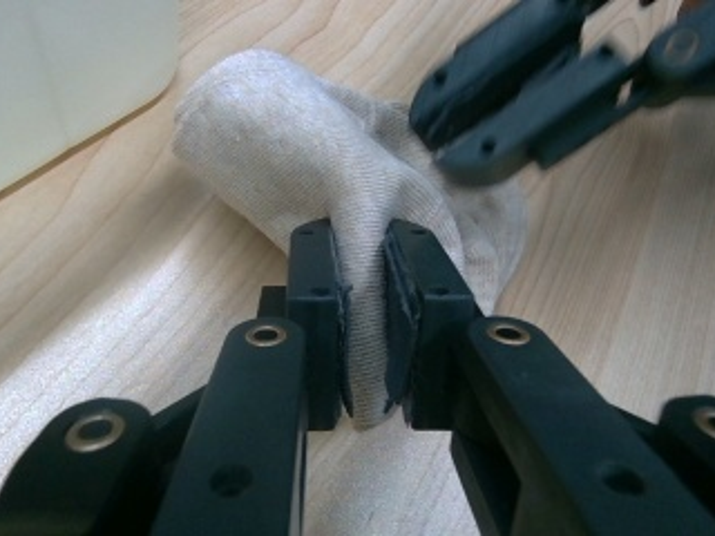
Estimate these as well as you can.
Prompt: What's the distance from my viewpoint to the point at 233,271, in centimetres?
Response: Looks like 13.2cm.

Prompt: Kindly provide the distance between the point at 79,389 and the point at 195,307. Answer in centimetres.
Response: Roughly 3.3cm.

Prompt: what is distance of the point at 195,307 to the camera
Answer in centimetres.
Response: Depth: 12.4cm.

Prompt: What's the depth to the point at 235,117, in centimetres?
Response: Roughly 9.4cm from the viewpoint.

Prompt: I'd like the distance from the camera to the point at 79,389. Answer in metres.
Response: Looks like 0.107m.

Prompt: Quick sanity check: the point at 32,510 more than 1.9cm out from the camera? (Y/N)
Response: Y

